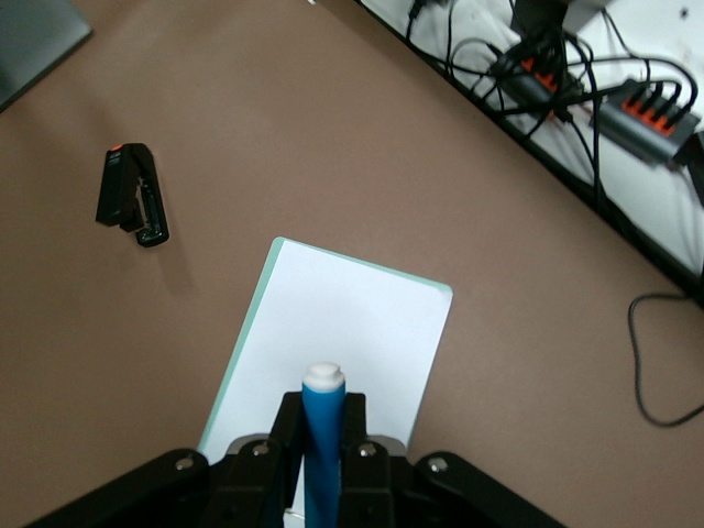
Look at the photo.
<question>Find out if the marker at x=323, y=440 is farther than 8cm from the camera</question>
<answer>Yes</answer>
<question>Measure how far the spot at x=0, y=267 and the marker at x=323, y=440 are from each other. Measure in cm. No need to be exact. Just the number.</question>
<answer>64</answer>
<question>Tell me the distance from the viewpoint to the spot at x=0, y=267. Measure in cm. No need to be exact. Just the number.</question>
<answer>57</answer>
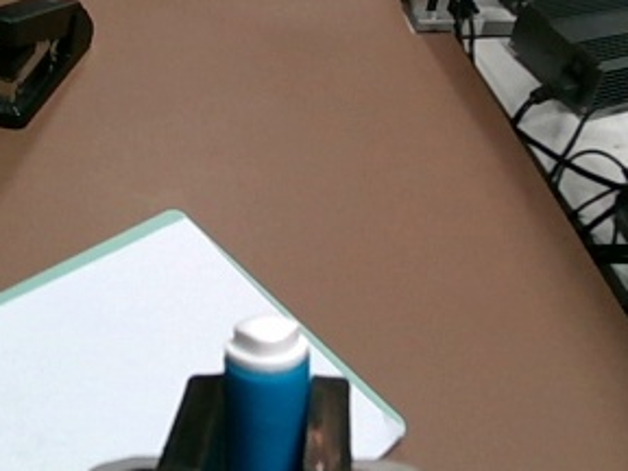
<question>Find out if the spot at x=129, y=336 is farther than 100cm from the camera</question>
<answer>No</answer>
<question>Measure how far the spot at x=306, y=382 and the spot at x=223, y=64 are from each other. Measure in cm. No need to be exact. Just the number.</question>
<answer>60</answer>
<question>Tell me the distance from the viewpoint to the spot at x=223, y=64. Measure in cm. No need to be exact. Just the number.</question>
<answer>72</answer>
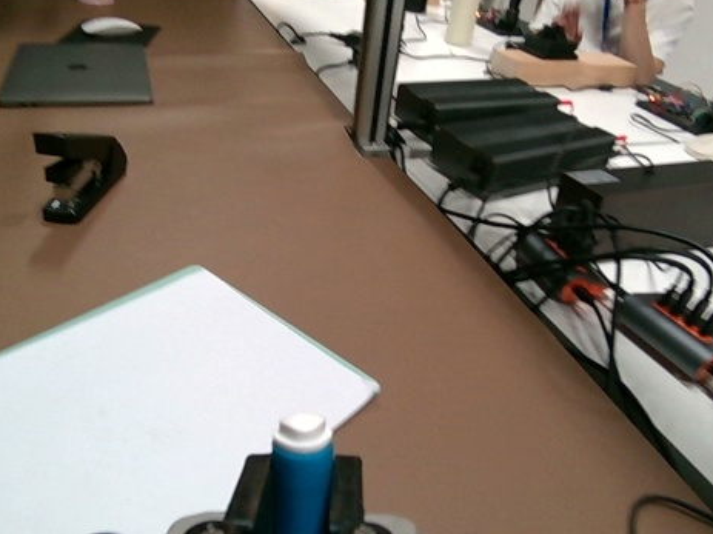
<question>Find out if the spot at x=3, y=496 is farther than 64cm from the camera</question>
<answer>No</answer>
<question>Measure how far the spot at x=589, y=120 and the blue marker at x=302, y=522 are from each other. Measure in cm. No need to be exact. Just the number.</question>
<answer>108</answer>
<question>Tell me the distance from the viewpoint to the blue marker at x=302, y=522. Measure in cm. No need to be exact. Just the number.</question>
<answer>15</answer>
